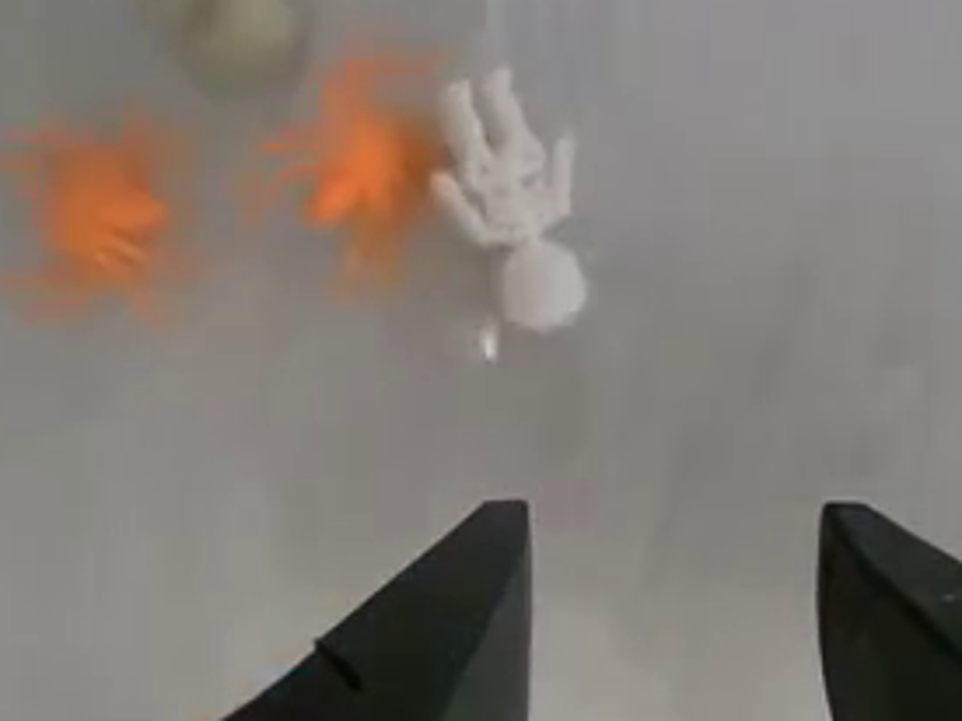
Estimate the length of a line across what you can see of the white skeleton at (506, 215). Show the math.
Actual size ≈ 3.6 cm
Edges: (493, 71), (517, 322)
Size in pixels = √((517 - 493)² + (322 - 71)²) = 252 px
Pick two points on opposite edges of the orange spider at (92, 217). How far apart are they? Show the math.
Actual size ≈ 2.3 cm
Edges: (89, 136), (96, 293)
Size in pixels = √((96 - 89)² + (293 - 136)²) = 157 px
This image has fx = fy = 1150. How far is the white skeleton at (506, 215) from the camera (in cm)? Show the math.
Depth = focal length · actual size / size in pixels = 1150 · 3.6 / 252 = 16.4 cm
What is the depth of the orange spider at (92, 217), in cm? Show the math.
Depth = focal length · actual size / size in pixels = 1150 · 2.3 / 157 = 16.8 cm
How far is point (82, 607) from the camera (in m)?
0.172
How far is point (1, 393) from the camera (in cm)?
17.1
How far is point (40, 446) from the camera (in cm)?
17.1
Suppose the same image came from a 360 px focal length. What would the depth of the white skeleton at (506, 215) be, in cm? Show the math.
Depth = focal length · actual size / size in pixels = 360 · 3.6 / 252 = 5.1 cm
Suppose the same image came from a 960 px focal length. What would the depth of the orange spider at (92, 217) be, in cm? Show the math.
Depth = focal length · actual size / size in pixels = 960 · 2.3 / 157 = 14.1 cm
